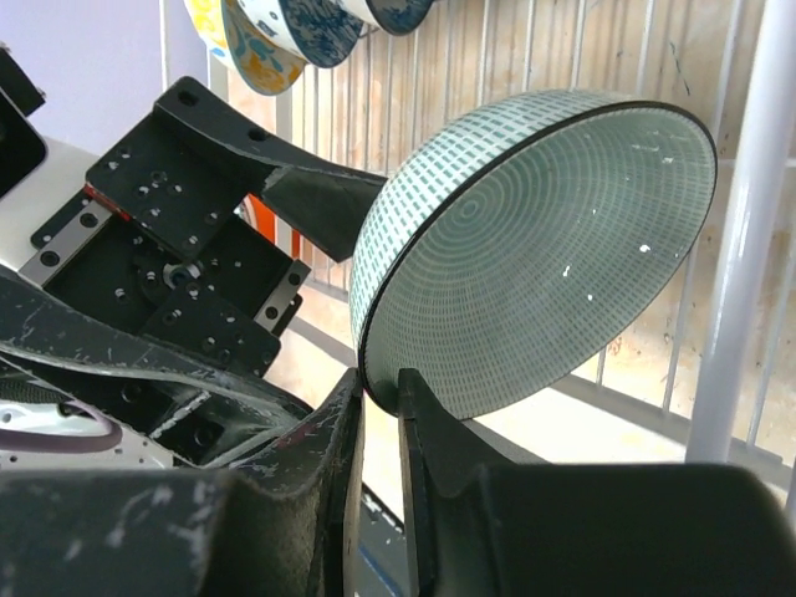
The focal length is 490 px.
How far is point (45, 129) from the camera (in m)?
0.708
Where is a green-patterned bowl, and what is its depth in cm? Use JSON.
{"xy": [531, 229], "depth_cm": 16.7}
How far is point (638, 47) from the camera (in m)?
0.207
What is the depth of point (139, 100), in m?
0.761
